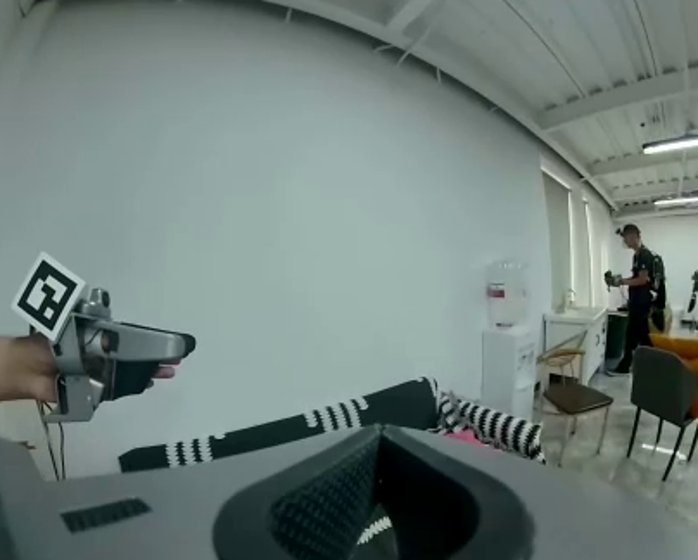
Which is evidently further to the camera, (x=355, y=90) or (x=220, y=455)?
(x=355, y=90)

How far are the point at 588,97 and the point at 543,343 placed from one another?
2712 millimetres

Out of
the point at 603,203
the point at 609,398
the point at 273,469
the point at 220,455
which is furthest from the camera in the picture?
the point at 603,203

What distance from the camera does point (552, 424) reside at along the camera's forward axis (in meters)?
1.661

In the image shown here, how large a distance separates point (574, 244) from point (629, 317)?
133.7 cm

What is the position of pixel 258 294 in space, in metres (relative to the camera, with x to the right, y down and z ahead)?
(-0.382, 0.059, 1.091)

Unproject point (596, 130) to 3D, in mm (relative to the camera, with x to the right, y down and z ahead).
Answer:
(3046, -1996, 2241)

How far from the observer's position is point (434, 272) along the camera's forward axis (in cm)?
157.6

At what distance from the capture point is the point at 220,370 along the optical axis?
3.261 ft

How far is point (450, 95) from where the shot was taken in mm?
1808

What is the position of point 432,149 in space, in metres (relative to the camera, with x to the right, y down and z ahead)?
(0.551, -0.902, 1.648)

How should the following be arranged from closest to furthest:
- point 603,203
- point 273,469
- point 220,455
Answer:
point 273,469 < point 220,455 < point 603,203

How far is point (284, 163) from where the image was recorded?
1.175m

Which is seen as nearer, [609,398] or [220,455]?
[220,455]

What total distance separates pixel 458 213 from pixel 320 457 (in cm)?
189.9

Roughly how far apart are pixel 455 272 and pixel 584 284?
11.575 ft

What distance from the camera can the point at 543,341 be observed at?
2401mm

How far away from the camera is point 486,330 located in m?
1.775

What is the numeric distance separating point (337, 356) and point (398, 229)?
0.773 m

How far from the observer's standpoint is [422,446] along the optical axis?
0.263ft

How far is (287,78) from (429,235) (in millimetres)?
1192

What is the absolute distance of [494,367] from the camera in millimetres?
1680

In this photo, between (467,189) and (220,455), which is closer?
(220,455)
